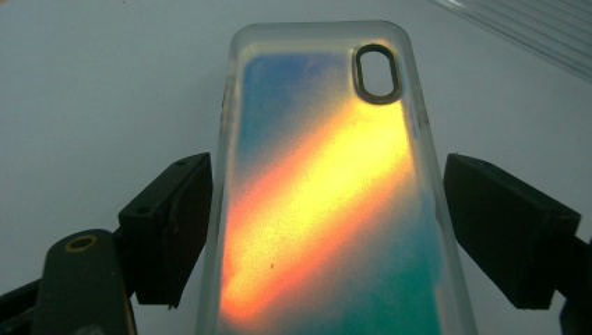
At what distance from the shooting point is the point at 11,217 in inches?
5.10

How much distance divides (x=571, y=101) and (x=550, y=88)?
0.039ft

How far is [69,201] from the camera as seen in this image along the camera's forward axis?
0.133 metres

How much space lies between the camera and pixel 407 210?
84mm

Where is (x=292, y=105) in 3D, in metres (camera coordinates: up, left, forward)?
(0.021, 0.001, 0.100)

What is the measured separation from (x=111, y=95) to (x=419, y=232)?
0.163 m

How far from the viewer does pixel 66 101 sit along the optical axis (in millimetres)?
158

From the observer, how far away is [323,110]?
0.099 meters

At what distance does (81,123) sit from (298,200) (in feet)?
0.429

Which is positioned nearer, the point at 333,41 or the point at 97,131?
the point at 333,41

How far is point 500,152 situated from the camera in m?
0.149

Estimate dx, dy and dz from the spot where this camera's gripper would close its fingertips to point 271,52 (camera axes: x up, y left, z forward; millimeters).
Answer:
(46, 19, 4)

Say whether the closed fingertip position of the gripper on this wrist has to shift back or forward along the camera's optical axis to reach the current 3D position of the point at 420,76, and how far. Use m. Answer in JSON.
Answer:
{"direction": "forward", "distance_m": 0.058}

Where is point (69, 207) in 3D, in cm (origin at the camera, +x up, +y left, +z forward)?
(-1.7, 10.0, 13.2)

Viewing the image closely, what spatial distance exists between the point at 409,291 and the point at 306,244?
0.028 meters

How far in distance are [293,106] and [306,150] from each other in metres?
0.017

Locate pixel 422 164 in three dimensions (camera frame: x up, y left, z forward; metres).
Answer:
(0.001, -0.037, 0.090)

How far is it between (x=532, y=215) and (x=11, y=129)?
21.2 cm

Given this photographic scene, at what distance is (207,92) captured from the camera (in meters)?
0.162

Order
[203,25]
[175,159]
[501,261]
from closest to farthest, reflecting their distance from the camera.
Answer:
[501,261] < [175,159] < [203,25]

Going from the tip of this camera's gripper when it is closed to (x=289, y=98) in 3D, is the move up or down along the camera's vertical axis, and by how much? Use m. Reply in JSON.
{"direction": "up", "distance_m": 0.025}

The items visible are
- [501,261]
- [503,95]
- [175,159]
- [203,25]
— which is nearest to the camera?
[501,261]

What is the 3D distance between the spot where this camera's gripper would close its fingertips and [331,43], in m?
0.051

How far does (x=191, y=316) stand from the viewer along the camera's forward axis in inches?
4.19

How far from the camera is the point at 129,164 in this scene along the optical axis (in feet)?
0.466

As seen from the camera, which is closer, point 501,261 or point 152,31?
point 501,261

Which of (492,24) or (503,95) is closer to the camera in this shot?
(503,95)
